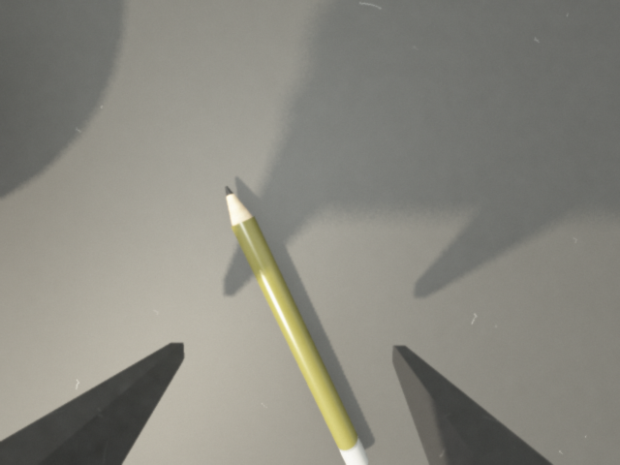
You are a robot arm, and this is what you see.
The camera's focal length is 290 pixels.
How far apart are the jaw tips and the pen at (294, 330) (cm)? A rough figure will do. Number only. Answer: 1
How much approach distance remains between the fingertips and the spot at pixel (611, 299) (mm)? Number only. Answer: 20
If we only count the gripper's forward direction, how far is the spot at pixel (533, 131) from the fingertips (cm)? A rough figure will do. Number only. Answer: 2
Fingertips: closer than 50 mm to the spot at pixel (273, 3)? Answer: Nope.
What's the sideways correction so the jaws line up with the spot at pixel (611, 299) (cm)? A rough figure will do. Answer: 12 right
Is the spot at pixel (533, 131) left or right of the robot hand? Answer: right
